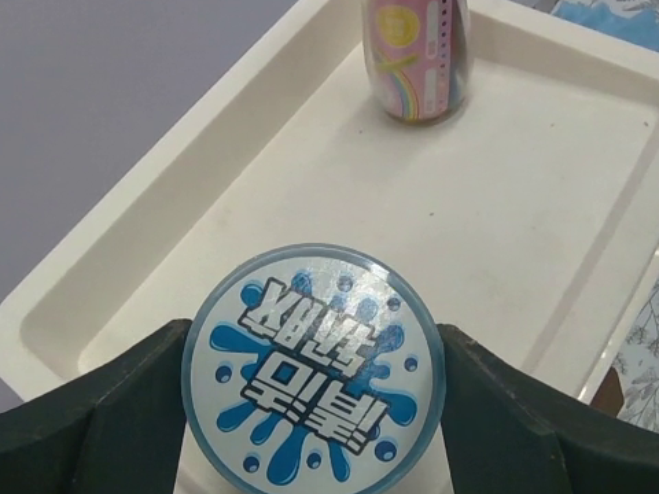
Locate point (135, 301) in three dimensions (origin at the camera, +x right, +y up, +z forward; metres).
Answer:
(-0.090, -0.025, 0.247)

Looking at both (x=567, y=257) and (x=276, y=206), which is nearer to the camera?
(x=567, y=257)

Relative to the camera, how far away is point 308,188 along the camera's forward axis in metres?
0.260

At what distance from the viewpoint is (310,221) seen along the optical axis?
24.9 cm

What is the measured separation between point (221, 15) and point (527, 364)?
0.261 m

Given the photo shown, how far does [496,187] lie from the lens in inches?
9.33

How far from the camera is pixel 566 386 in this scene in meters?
0.178

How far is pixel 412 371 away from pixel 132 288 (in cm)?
16.5

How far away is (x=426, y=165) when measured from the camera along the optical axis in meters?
0.252

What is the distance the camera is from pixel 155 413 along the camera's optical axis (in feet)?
0.354

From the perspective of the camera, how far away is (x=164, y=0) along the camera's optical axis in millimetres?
290

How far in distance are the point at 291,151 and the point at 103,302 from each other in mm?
116

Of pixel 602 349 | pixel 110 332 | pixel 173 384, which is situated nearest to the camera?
pixel 173 384

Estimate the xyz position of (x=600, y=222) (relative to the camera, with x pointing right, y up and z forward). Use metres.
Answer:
(0.109, 0.009, 0.217)

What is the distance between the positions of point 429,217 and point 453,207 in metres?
0.011

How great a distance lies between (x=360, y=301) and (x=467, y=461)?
43mm

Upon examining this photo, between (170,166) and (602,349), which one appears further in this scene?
(170,166)

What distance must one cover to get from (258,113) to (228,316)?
0.167 meters

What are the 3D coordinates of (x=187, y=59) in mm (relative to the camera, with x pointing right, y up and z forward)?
(-83, 109, 315)

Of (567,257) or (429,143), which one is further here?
(429,143)

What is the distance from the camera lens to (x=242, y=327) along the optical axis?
12.8cm

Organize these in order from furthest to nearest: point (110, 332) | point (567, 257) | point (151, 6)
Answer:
point (151, 6), point (110, 332), point (567, 257)

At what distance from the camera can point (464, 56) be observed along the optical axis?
0.798ft
